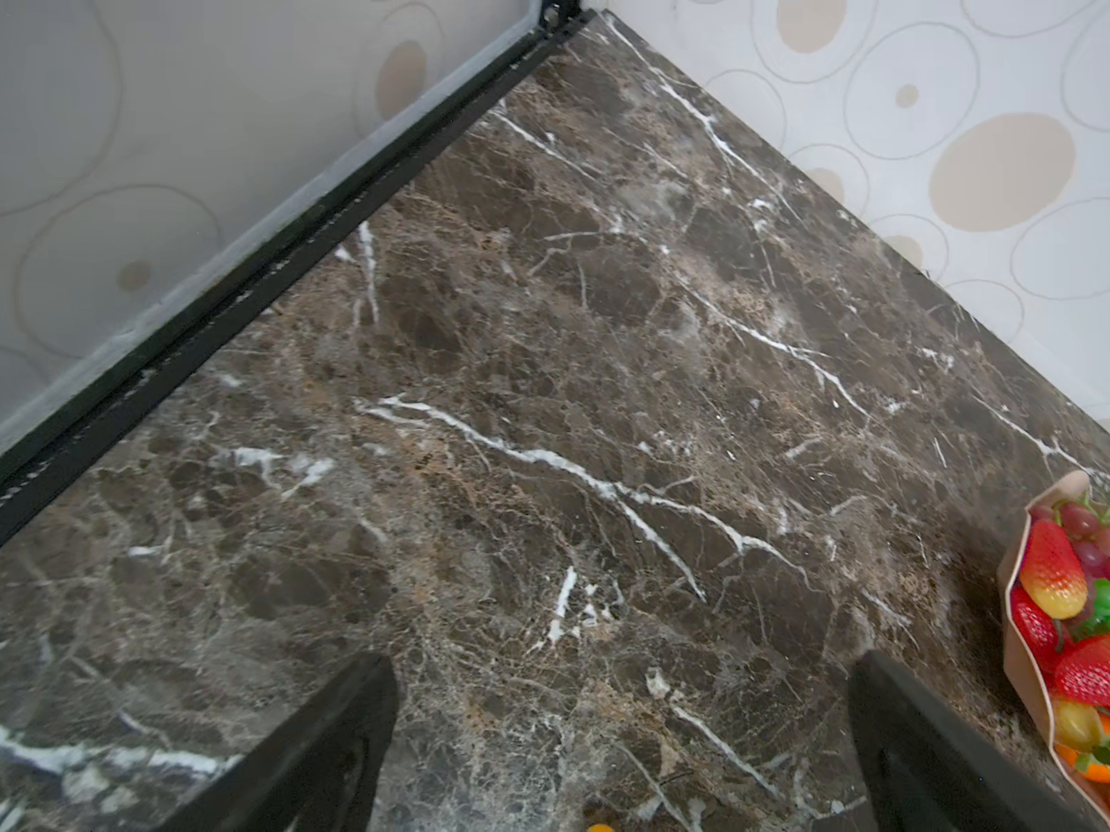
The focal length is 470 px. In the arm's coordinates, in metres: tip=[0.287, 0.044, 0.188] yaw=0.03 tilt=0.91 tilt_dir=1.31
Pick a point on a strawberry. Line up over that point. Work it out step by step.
Strawberry: at (1053, 582)
Spot straight below the gripper: (498, 647)
Error right in the image ≈ 0.349 m
Error up in the image ≈ 0.033 m
Image right, in the arm's axes = (cos(yaw), sin(yaw)) = (cos(0.03), sin(0.03)) = (1.000, 0.030)
Image up, in the arm's axes = (-sin(yaw), cos(yaw)) = (-0.030, 1.000)
Move = error right × image right + error up × image up = 0.349 × (1.000, 0.030) + 0.033 × (-0.030, 1.000) = (0.348, 0.043) m
New position = tip + move = (0.287, 0.044) + (0.348, 0.043) = (0.635, 0.087) m
Length of the move = √(0.348² + 0.043²) = 0.351 m
Lined up before the move (within 0.02 m)? 0.351 ≥ 0.02, so no
